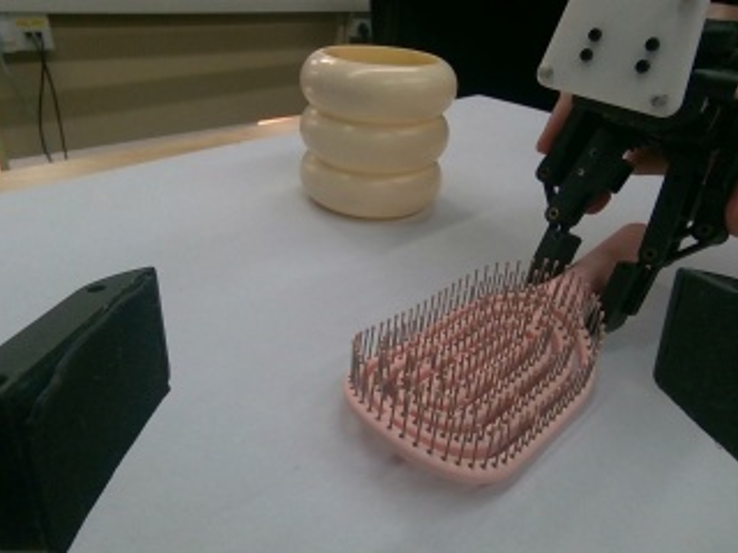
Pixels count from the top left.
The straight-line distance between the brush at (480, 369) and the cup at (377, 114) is 172 mm.
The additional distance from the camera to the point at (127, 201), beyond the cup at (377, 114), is 46 mm.
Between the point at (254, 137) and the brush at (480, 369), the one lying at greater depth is the point at (254, 137).
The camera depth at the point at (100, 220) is 321 mm.
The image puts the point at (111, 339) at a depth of 73 mm.
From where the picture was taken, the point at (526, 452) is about 182 mm away.
